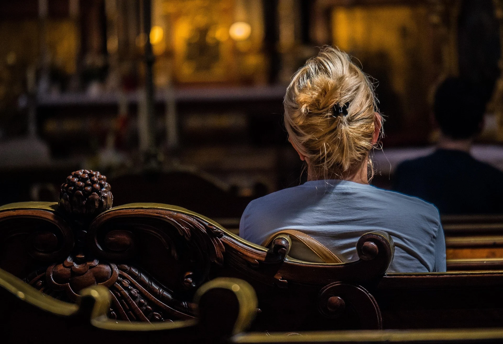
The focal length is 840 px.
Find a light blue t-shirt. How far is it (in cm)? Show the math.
Position in the image: (351, 220)
Edges: (248, 204), (443, 236)
Apparent span = √((443 - 248)² + (236 - 204)²) = 198 px
Actual span ≈ 41.0 cm
Distance = focal length · actual span / apparent span = 840 · 41.0 / 198 = 173.9 cm
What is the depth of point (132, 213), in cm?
154.3
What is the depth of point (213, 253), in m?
1.545
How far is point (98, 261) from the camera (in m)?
1.560
